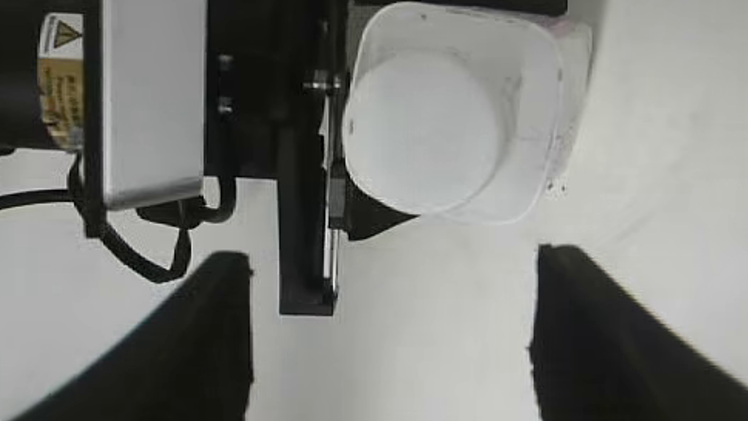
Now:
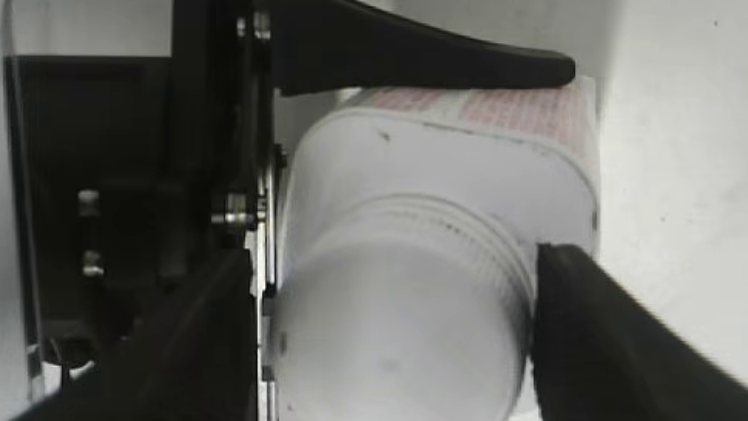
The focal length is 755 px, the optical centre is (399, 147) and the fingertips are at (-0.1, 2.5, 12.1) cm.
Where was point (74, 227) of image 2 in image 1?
[219, 76]
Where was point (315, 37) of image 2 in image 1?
out of view
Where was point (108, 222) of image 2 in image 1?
[238, 74]
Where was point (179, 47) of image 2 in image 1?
out of view
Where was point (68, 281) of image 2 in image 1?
[212, 116]
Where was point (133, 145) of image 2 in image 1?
[257, 29]
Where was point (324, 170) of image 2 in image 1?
[382, 39]
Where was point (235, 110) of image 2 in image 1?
[321, 23]
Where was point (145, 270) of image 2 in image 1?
[261, 113]
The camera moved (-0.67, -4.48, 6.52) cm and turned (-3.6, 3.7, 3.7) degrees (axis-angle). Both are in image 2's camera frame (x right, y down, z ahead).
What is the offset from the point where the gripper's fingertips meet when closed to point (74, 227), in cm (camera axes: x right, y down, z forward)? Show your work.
Same point in image 1: (219, 76)
Lens distortion: small
Corrected for the turn = (219, 76) rotated by (3.6, -3.7, -3.7) degrees = (159, 40)
Parallax in y = 40 - 227 = -187 px
Pixels from centre = 40 - 147 = -107 px
Depth = (focal length * move down - pixels from centre * move ahead) / parallax = (755 * (-4.48) - (-107) * 6.52) / (-187) = (-3382.4 - (-697.64)) / (-187) = -2684.76 / (-187) = 14.4 cm
Right of the camera = (x - centre x) * depth / focal length = (74 - 399) * 14.4 / 755 = -6.2 cm
Down from the camera = (y - centre y) * depth / focal length = (227 - 147) * 14.4 / 755 = 1.5 cm
Offset = (right, down, depth) - fingertips = (-6.2, 1.5, 14.4) - (-0.1, 2.5, 12.1) = (-6.1, -1.0, 2.3) cm
Between the fingers? no
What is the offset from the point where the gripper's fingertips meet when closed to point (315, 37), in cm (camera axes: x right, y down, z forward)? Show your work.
Same point in image 1: out of view, so can't triangulate
Depth: about 15.2 cm
Right of the camera = (x - centre x) * depth / focal length = (315 - 399) * 15.2 / 755 = -1.7 cm
Down from the camera = (y - centre y) * depth / focal length = (37 - 147) * 15.2 / 755 = -2.2 cm
Offset = (right, down, depth) - fingertips = (-1.7, -2.2, 15.2) - (-0.1, 2.5, 12.1) = (-1.6, -4.7, 3.1) cm
Between the fingers? no
